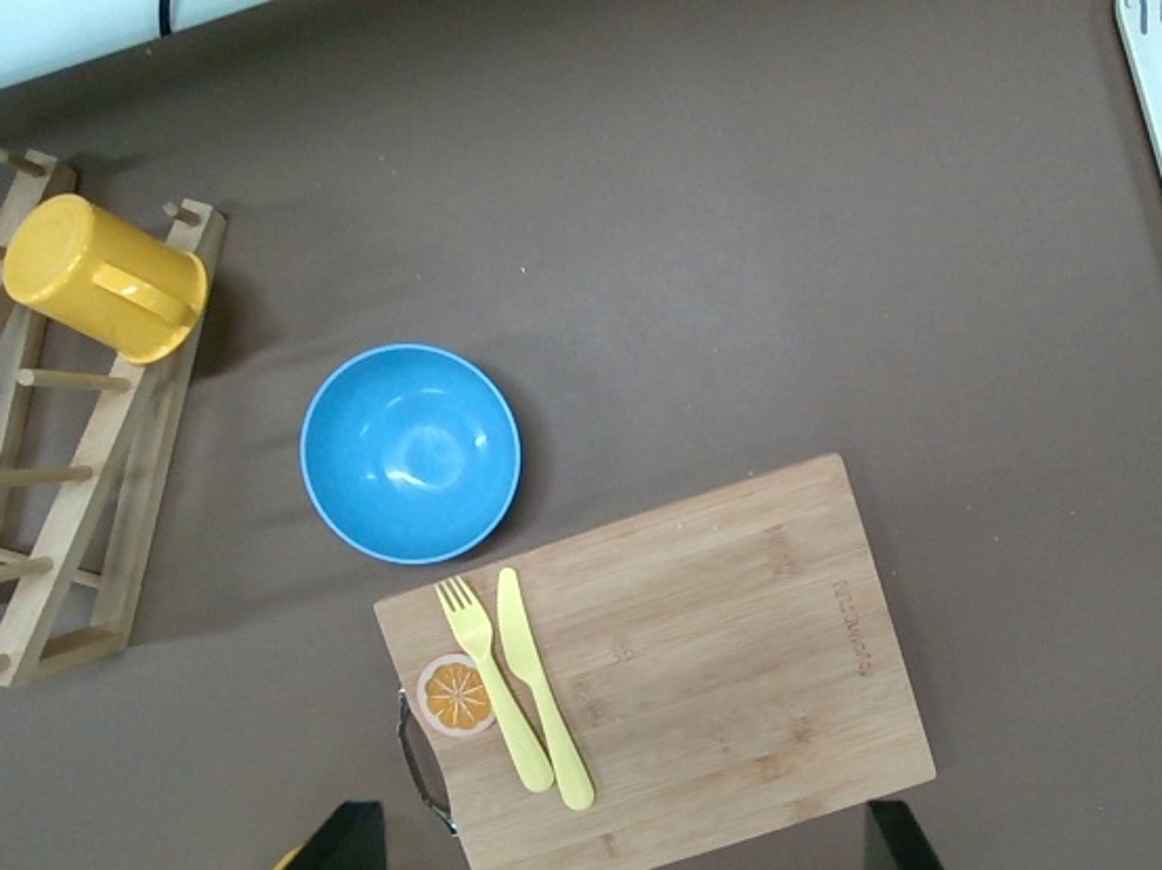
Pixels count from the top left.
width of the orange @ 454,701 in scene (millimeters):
46
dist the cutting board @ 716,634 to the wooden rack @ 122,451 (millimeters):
389
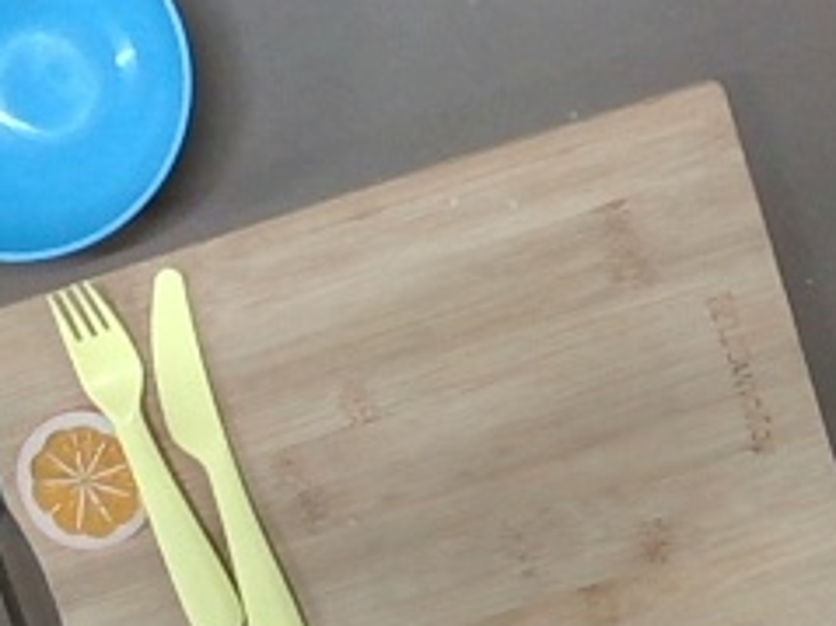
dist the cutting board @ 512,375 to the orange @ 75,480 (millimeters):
182
